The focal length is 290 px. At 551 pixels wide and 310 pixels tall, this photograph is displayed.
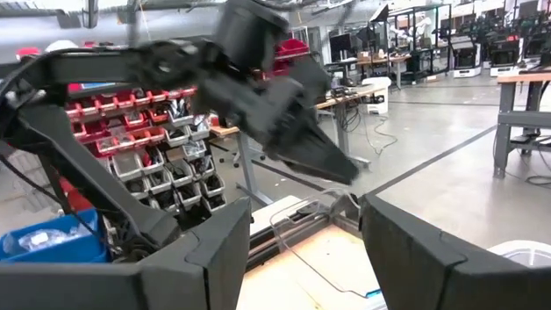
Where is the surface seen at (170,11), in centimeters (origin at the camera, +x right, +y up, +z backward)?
(-169.0, 230.1, -456.2)

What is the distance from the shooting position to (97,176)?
0.42 meters

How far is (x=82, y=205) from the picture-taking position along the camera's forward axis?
81.38 inches

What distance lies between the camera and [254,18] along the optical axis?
29.6 centimetres

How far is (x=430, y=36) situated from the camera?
538.7 centimetres

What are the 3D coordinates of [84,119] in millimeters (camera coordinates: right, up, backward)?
(-1178, 216, -1739)

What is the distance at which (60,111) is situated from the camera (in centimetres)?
42.1

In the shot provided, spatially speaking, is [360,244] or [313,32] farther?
[313,32]

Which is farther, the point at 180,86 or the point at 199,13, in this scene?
the point at 199,13

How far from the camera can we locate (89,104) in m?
1.74

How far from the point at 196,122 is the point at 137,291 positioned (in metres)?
2.09

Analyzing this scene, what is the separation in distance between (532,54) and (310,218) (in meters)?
2.89

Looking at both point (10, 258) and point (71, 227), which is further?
point (71, 227)

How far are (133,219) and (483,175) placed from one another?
2.81m

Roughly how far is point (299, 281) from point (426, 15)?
6.22 metres

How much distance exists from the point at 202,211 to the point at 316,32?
4.41 meters

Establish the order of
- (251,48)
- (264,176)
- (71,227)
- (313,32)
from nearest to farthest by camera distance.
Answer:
(251,48), (71,227), (264,176), (313,32)

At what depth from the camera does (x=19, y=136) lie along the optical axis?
0.38 metres

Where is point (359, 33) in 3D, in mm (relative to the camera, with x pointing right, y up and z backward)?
(1562, 2260, -5296)

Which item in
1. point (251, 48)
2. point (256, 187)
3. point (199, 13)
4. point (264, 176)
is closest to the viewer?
point (251, 48)

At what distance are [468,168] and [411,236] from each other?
303.7cm

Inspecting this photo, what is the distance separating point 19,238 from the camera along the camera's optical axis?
1790mm

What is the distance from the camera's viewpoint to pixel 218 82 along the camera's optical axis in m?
0.33
